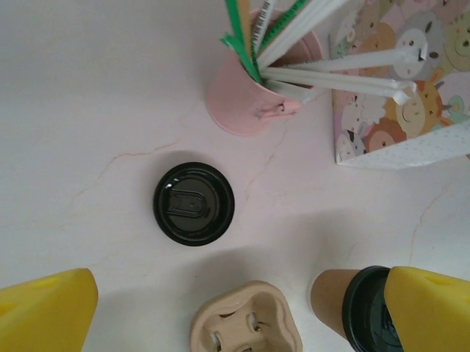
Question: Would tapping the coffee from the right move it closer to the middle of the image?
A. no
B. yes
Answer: B

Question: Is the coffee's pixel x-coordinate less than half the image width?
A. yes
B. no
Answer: B

